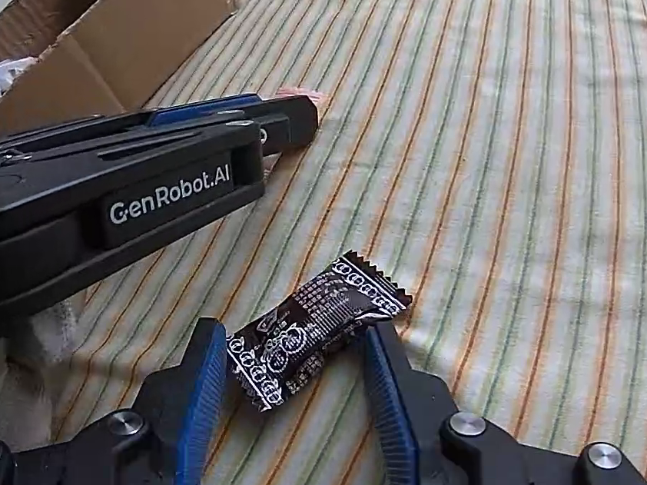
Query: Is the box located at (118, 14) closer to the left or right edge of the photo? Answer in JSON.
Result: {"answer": "left"}
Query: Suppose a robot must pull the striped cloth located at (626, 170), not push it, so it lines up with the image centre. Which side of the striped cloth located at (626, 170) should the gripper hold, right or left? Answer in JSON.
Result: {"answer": "left"}
